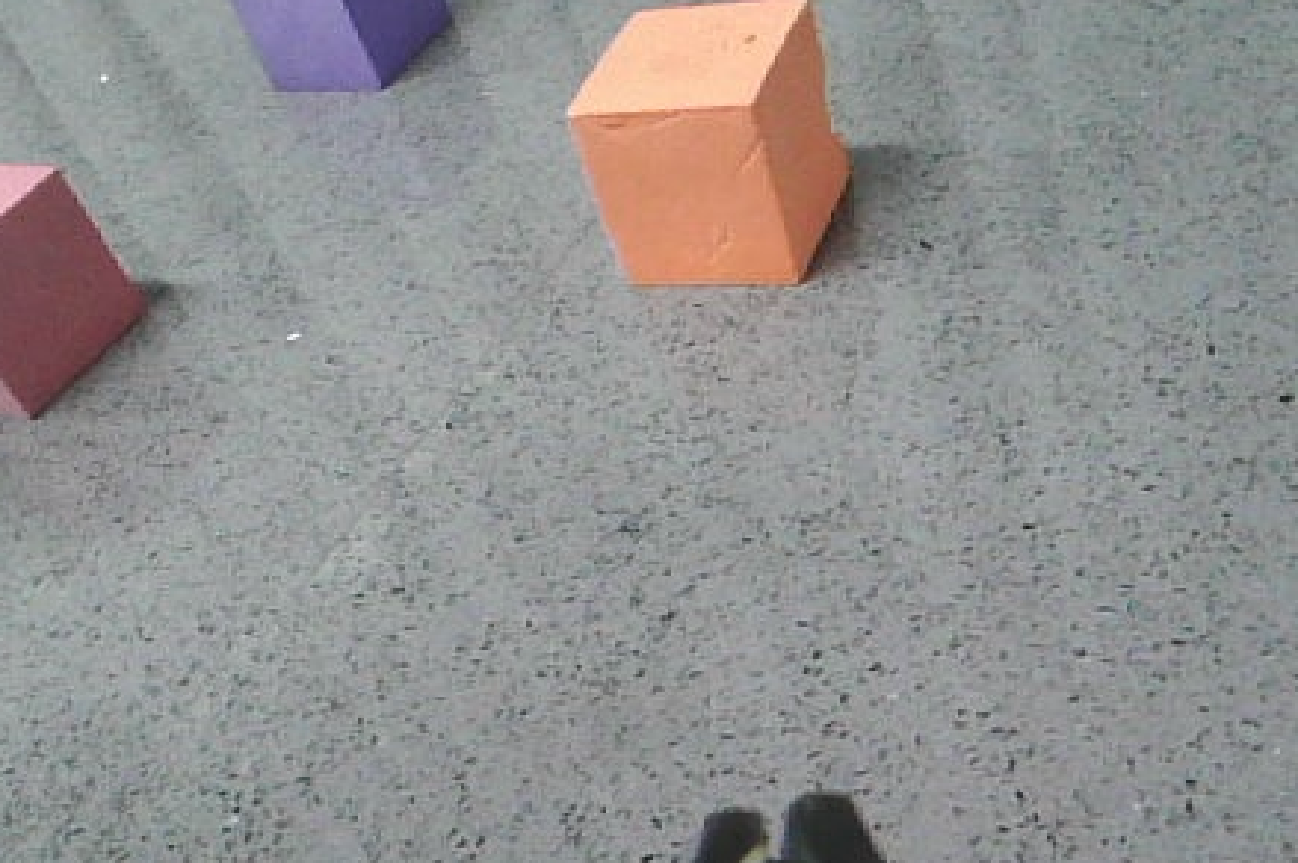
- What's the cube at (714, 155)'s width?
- 78 millimetres
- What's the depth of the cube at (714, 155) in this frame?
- 418 millimetres
